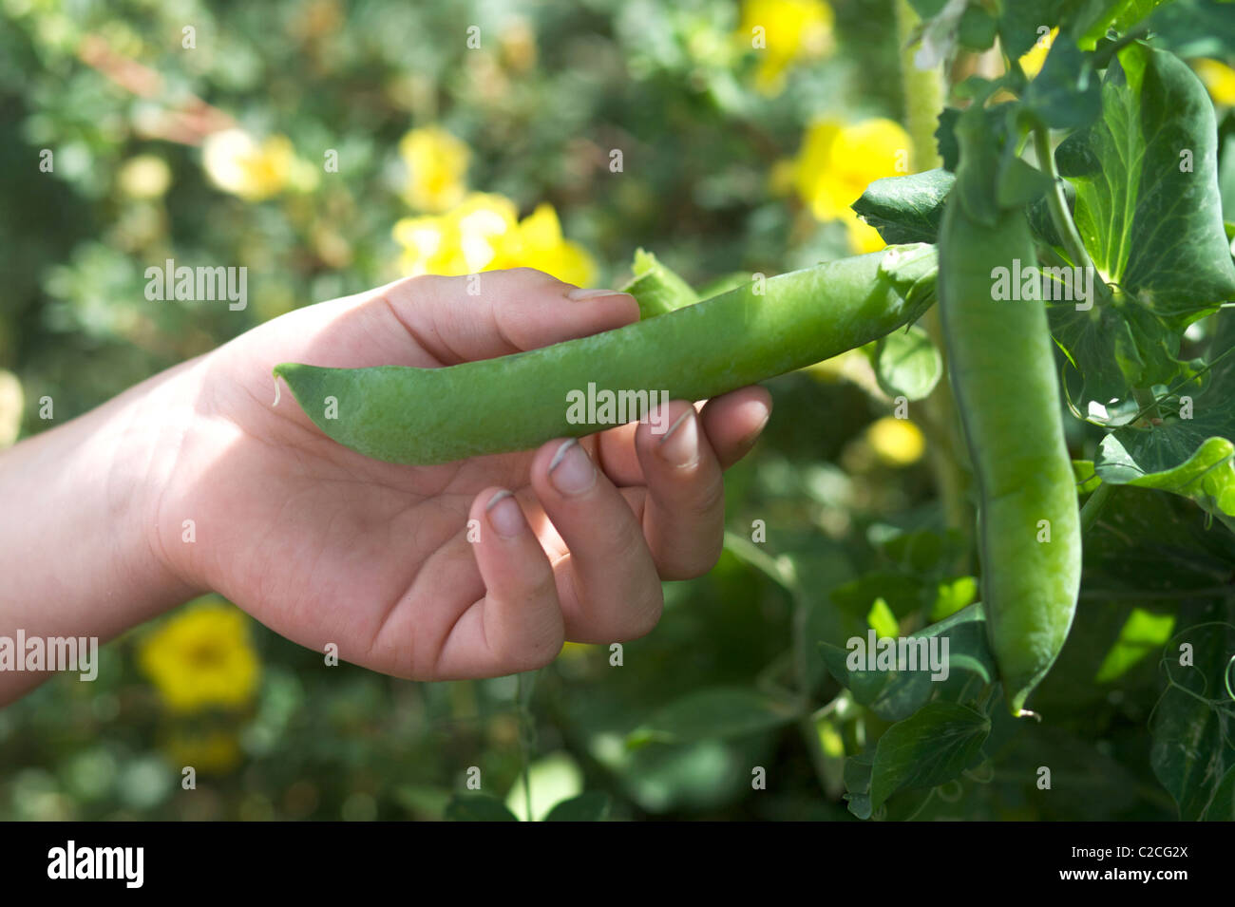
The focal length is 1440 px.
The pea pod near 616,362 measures 0.014 metres across.
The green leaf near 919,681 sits 0.197 metres from the camera.
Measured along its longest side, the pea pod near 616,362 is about 0.091 metres.
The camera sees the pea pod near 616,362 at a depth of 0.209 metres.
